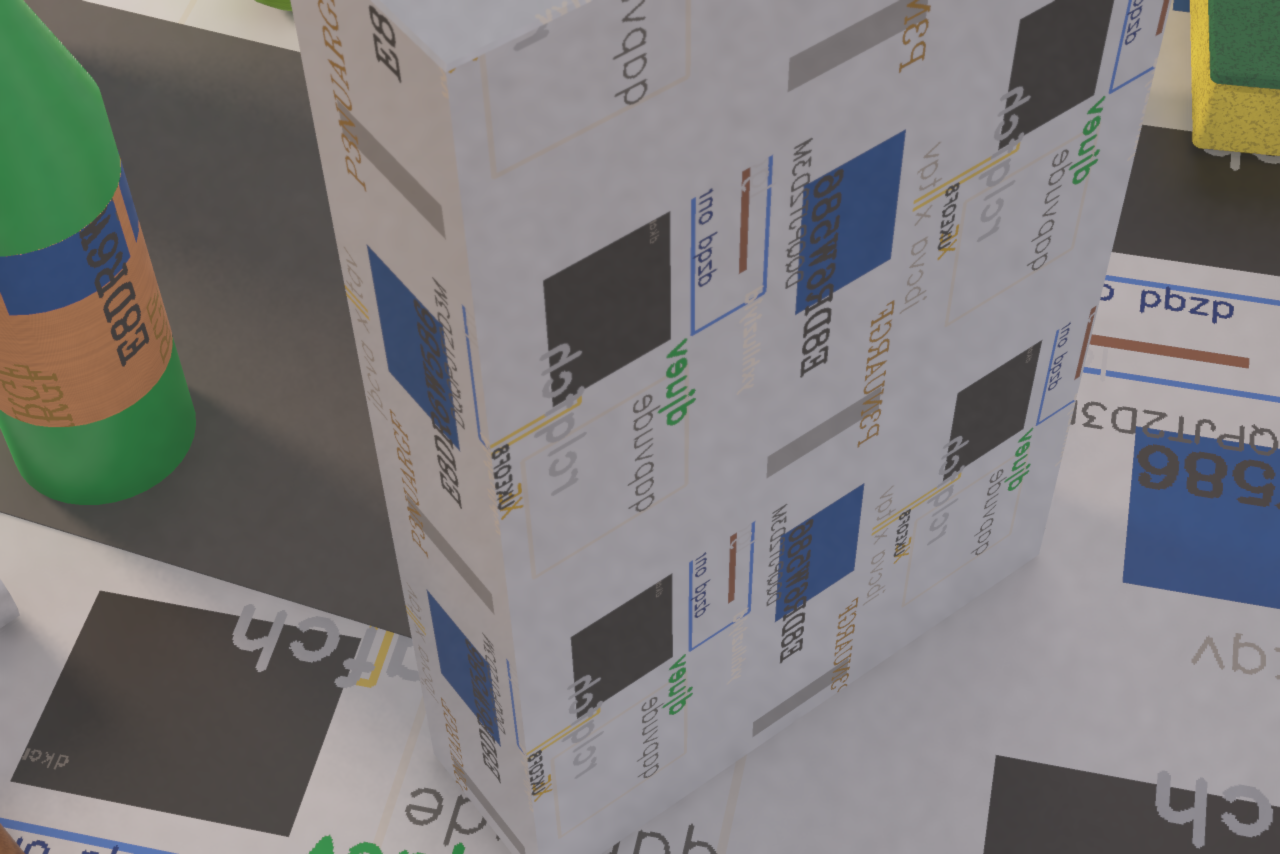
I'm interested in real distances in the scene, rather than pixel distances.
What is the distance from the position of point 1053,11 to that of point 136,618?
34.2cm

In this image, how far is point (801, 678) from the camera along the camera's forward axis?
0.57 m

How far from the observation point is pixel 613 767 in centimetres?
53.5

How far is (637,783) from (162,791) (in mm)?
141

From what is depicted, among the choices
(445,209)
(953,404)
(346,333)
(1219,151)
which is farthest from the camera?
(1219,151)

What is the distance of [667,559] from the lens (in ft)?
1.57

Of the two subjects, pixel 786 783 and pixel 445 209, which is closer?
pixel 445 209

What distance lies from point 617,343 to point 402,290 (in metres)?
0.04

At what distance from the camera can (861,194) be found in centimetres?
42.9

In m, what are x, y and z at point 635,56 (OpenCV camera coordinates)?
(-0.001, -0.065, 0.354)

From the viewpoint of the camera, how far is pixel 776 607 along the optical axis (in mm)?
534

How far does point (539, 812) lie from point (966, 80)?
0.726 feet

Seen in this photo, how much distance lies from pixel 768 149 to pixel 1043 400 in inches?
7.35

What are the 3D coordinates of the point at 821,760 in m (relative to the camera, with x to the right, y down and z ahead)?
(0.053, 0.097, 0.584)

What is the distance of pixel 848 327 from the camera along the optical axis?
0.46m

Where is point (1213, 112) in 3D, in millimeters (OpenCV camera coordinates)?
(207, -113, 726)

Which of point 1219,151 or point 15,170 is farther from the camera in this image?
point 1219,151

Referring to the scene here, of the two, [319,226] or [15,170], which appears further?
[319,226]

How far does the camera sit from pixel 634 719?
0.52m

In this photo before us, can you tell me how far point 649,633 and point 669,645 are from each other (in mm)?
13

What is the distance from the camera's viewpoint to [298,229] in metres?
0.72

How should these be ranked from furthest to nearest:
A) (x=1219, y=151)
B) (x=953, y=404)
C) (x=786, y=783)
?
(x=1219, y=151), (x=786, y=783), (x=953, y=404)

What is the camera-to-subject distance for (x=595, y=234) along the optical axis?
380 mm
